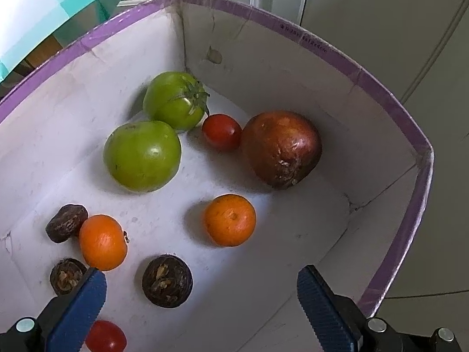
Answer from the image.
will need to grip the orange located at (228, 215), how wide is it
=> Roughly 3.9 centimeters.
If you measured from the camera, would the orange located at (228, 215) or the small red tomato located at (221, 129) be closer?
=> The orange.
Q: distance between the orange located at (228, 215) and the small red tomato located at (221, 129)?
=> Roughly 7.9 centimeters.
